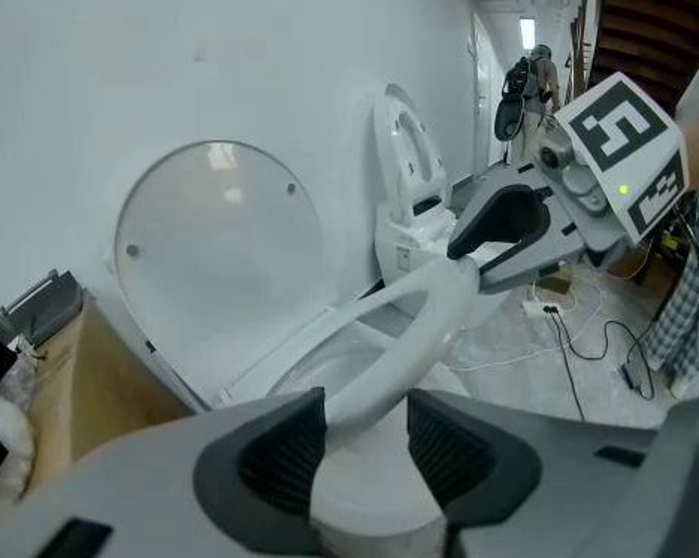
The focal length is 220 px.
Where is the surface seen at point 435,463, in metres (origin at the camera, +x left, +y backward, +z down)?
(-0.033, -0.071, 0.074)

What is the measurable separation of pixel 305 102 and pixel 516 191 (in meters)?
0.69

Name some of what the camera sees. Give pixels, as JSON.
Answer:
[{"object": "toilet seat", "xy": [408, 334]}]

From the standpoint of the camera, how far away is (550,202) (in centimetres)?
13.2

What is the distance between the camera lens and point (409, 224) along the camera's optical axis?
0.84 m

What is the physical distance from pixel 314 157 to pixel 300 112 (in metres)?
0.15

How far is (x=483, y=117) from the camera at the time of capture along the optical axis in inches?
87.06

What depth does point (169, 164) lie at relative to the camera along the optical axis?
0.797 feet

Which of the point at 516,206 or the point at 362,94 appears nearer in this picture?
the point at 516,206

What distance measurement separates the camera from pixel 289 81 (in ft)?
1.70

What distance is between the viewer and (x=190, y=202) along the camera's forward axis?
0.28m

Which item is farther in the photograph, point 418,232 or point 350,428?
point 418,232

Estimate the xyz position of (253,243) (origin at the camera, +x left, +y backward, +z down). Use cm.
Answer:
(16.3, -36.5, -5.9)

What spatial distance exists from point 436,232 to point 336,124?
0.57 meters

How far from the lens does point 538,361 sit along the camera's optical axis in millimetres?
724

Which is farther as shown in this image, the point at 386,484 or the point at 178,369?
the point at 386,484

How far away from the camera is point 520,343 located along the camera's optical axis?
0.81m

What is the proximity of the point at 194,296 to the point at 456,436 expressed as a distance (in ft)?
1.21
